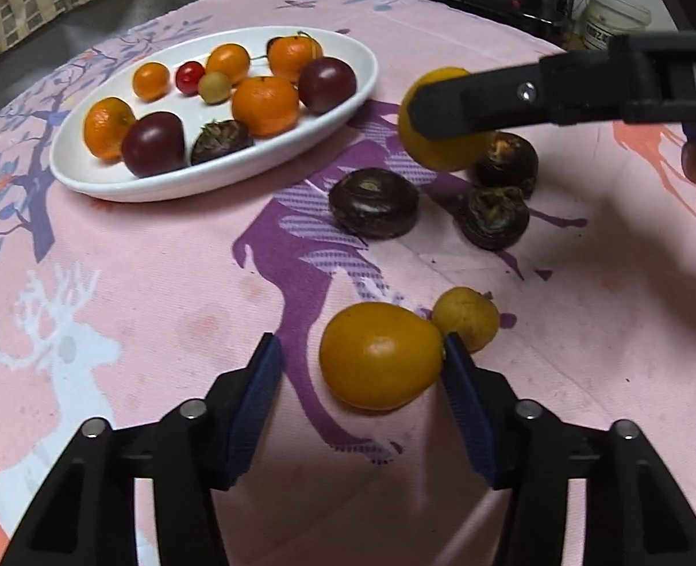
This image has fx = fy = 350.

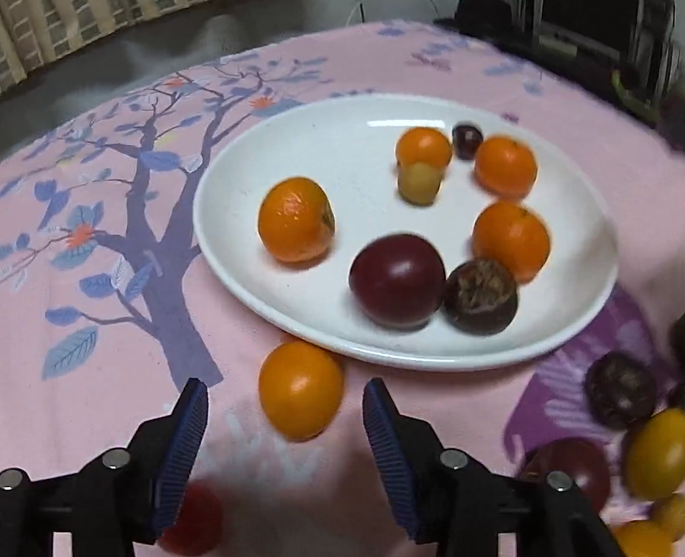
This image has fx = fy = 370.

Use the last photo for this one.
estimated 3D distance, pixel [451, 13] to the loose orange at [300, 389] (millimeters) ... 1491
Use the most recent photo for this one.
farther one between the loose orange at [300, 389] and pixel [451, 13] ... pixel [451, 13]
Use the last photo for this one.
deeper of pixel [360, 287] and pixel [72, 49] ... pixel [72, 49]
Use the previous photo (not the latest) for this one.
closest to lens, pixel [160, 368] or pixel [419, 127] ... pixel [419, 127]
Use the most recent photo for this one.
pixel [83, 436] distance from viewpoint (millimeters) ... 136
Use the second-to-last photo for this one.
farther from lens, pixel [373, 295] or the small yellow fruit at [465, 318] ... pixel [373, 295]
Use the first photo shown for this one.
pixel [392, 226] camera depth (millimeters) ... 159
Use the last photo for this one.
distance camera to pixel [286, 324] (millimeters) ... 138
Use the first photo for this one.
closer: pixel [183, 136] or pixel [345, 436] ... pixel [345, 436]
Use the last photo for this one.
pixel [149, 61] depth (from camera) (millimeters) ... 766
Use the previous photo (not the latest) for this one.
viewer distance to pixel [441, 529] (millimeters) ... 97
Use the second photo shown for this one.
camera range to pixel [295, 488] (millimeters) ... 130
